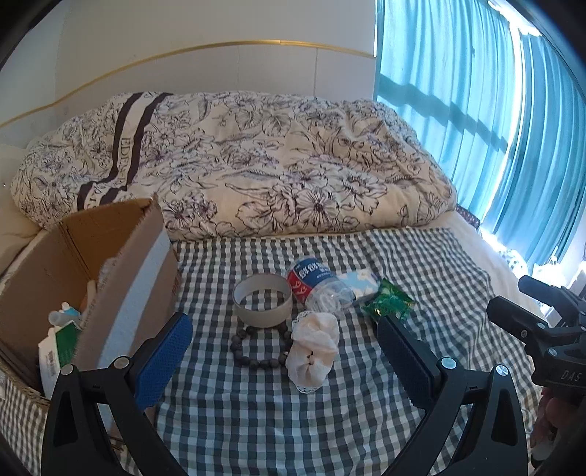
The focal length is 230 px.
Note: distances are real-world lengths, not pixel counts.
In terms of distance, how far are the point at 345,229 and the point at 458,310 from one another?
276 mm

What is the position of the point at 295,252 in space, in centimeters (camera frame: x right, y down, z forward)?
(2.0, 0.1, 41.0)

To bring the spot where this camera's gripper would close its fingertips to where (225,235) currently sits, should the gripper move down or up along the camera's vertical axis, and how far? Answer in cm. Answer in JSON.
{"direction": "up", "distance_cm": 6.5}

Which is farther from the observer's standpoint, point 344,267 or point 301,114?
point 301,114

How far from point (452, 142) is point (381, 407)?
173.9 centimetres

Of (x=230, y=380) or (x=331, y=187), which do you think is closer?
(x=230, y=380)

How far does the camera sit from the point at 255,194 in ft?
1.380

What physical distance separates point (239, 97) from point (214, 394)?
2.641ft

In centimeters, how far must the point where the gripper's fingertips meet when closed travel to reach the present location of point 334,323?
14.6

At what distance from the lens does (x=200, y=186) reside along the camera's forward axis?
0.449 m

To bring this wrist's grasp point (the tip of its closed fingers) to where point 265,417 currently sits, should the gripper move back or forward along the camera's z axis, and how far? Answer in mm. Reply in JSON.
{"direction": "forward", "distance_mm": 60}

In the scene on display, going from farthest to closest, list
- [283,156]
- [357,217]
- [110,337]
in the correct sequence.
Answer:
[283,156] > [357,217] > [110,337]

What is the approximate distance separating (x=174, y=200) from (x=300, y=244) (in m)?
0.268

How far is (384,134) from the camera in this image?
52.3cm

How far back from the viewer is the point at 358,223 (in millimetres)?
442

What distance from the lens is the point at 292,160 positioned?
1.691ft

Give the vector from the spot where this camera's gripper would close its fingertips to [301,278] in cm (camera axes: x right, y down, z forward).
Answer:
(2.3, 0.1, 16.4)

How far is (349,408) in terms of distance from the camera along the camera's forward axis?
196 mm

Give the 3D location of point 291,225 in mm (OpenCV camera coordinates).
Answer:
(14, -49, 430)

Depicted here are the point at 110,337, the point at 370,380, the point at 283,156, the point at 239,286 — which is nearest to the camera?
the point at 110,337

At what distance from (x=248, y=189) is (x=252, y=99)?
0.423 meters

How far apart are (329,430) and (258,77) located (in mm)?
1267

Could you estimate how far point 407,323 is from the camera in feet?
0.935

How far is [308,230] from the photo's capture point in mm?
443

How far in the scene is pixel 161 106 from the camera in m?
0.568

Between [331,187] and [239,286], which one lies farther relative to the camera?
[331,187]

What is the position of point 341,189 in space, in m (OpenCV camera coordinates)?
(0.119, -0.128, 0.447)
